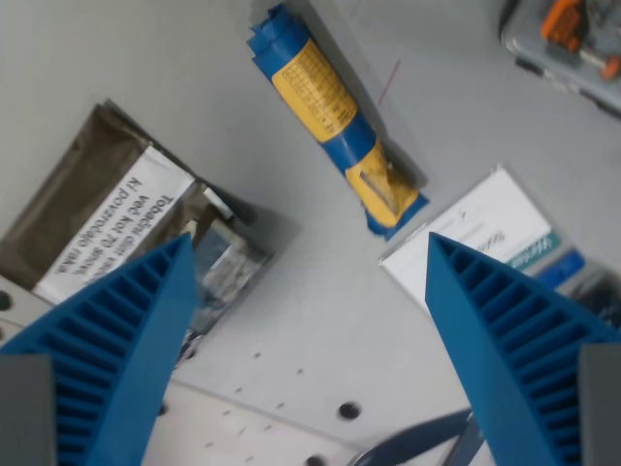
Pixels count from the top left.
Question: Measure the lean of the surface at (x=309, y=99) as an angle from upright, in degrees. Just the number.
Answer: 70

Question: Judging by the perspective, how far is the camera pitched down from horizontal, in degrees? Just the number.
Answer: 66

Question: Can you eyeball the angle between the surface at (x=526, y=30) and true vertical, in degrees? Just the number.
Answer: 78

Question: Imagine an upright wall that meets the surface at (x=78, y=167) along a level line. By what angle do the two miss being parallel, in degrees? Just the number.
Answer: 88

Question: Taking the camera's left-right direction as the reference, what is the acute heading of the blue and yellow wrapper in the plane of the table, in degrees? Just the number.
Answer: 54

